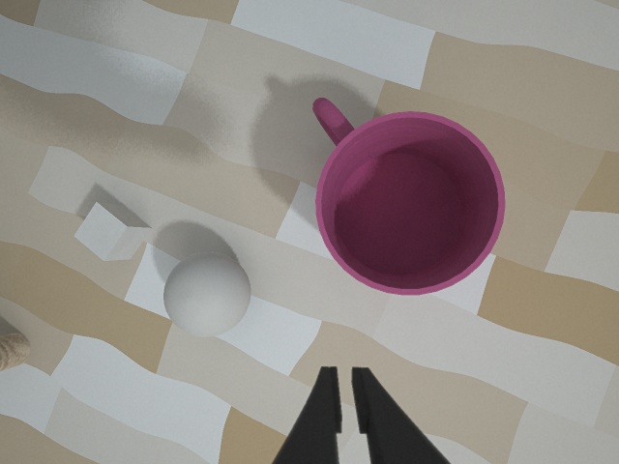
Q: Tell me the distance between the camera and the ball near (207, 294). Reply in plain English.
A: I'd estimate 233 mm.
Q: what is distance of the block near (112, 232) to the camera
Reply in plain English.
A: It's roughly 271 mm from the lens.
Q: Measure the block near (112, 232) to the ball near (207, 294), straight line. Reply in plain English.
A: ~94 mm
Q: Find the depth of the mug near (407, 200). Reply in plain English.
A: The camera is 263 mm from the mug near (407, 200).
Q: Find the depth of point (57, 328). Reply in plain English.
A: About 311 mm.
